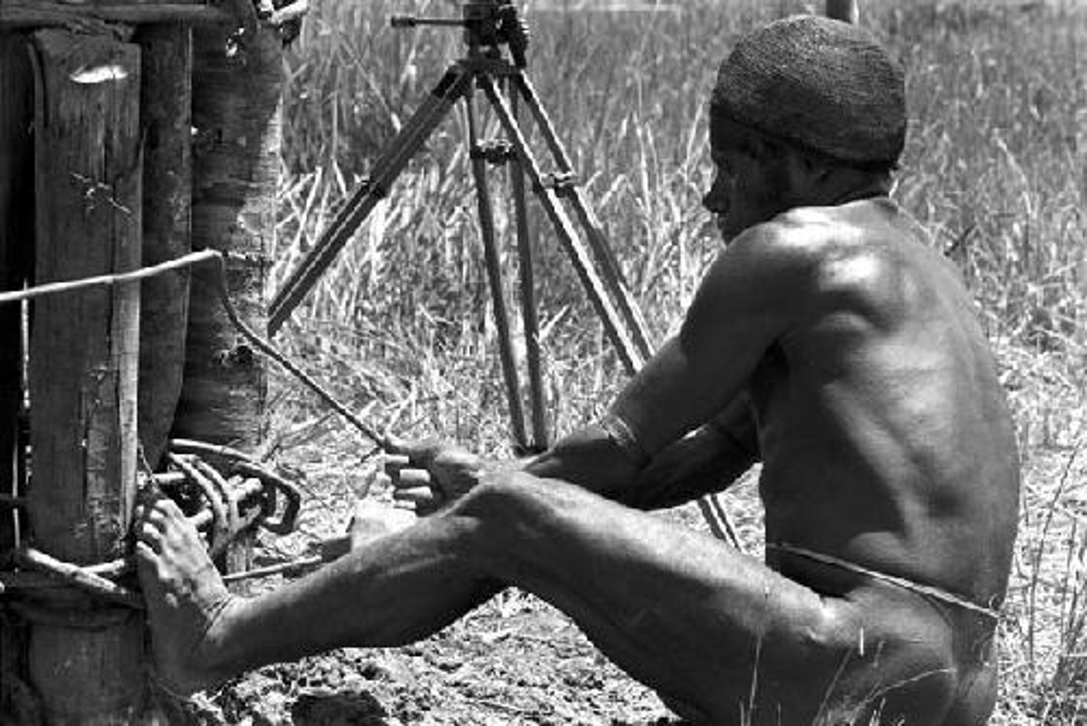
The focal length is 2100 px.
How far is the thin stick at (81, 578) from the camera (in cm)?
344.9
